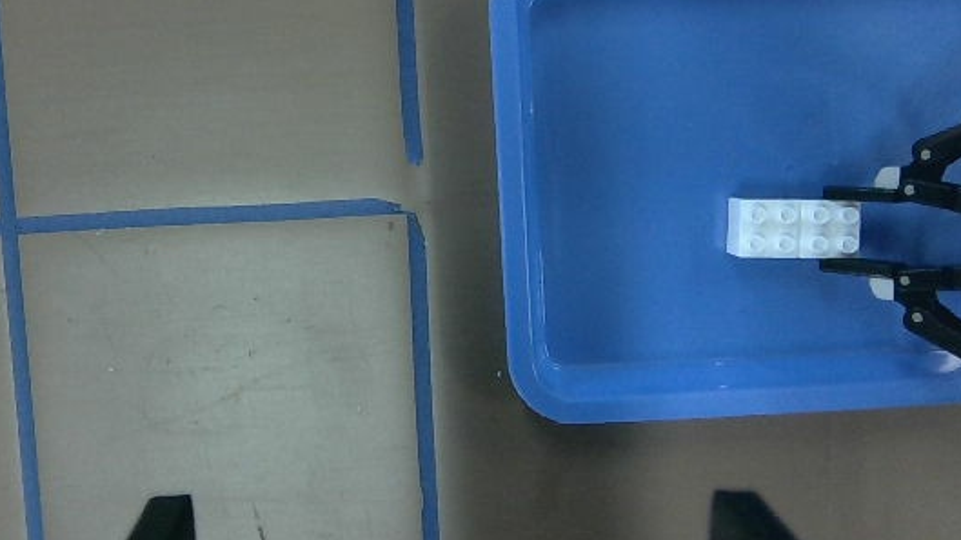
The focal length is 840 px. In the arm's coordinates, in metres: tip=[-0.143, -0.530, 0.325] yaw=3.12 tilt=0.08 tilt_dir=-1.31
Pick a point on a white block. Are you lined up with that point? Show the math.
White block: at (769, 228)
Spot straight below the gripper: (430, 274)
Offset right in the picture ≈ 0.187 m
Offset up in the picture ≈ 0.026 m
Picture right, in the arm's axes = (cos(yaw), sin(yaw)) = (cos(3.12), sin(3.12)) = (-1.000, 0.022)
Picture up, in the arm's axes = (-sin(yaw), cos(yaw)) = (-0.022, -1.000)
Move = offset right * picture right + offset up * picture up = 0.187 * (-1.000, 0.022) + 0.026 * (-0.022, -1.000) = (-0.188, -0.022) m
Goal = tip + move = (-0.143, -0.530) + (-0.188, -0.022) = (-0.331, -0.552) m
Length of the move = sqrt((-0.188)^2 + (-0.022)^2) = 0.189 m
Lined up (within 0.02 m)? 0.189 >= 0.02, so no
